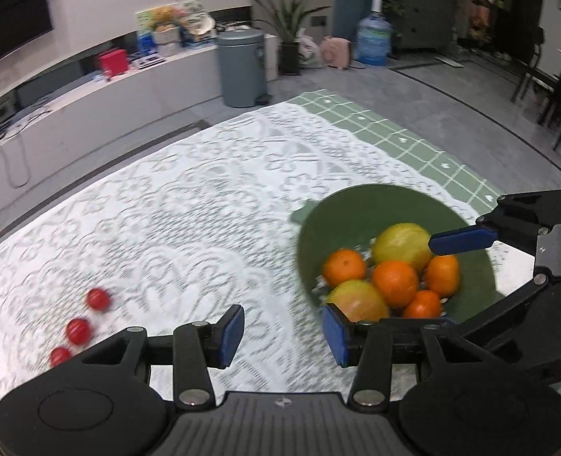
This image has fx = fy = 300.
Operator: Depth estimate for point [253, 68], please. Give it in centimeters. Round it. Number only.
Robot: 134
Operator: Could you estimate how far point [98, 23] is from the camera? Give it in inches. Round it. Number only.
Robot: 42
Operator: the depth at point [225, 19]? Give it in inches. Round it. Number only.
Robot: 59
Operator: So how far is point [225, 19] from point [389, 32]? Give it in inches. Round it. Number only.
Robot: 50
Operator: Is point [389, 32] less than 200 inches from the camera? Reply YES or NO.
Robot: YES
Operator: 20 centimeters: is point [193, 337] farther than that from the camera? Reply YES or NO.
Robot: NO
